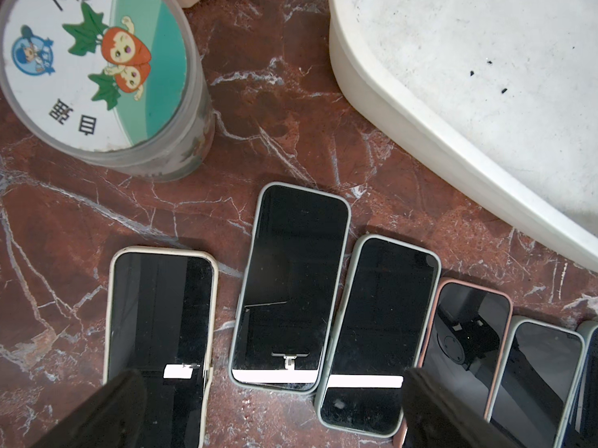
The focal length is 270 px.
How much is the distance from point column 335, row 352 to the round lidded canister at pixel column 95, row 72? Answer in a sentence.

As the crow flies, point column 335, row 352 to the round lidded canister at pixel column 95, row 72 is 0.228 metres.

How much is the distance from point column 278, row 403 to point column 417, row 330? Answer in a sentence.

As the crow flies, point column 278, row 403 to point column 417, row 330 is 0.130 metres.

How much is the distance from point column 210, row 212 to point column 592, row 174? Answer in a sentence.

As the crow flies, point column 210, row 212 to point column 592, row 174 is 0.337 metres.

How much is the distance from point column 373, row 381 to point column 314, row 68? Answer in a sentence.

As the crow flies, point column 373, row 381 to point column 314, row 68 is 0.243 metres.

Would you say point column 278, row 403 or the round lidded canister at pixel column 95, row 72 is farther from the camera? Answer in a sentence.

Of point column 278, row 403 and the round lidded canister at pixel column 95, row 72, the more distant from the viewpoint is point column 278, row 403.

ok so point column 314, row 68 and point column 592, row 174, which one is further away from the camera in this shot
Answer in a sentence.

Of point column 314, row 68 and point column 592, row 174, the more remote from the camera is point column 592, row 174.

